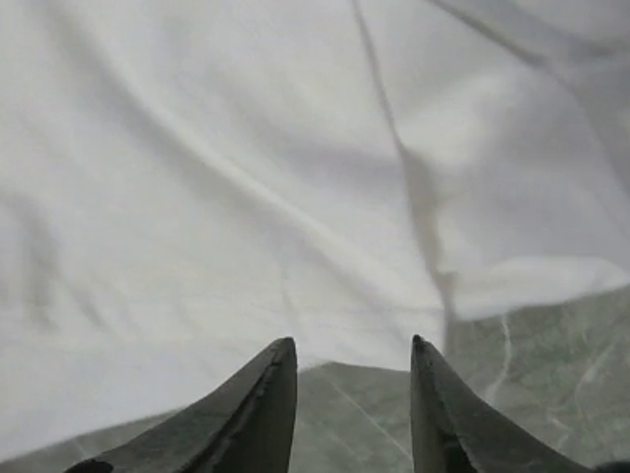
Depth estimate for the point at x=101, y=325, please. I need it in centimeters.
27.5 cm
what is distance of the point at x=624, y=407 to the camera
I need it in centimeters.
22.6 cm
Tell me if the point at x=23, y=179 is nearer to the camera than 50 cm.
yes
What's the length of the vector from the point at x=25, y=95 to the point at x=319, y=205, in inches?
4.0 in
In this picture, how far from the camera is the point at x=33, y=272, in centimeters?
26.5 cm
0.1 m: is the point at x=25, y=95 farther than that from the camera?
yes
